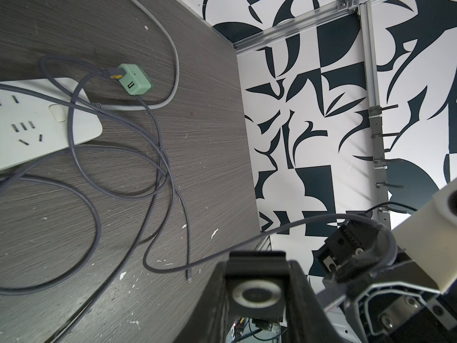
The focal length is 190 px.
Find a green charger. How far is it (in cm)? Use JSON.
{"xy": [135, 81], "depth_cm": 31.0}
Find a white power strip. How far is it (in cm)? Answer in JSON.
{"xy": [34, 136], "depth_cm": 20.6}
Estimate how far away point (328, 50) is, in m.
0.670
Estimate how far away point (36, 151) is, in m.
0.207
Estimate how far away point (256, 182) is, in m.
0.852
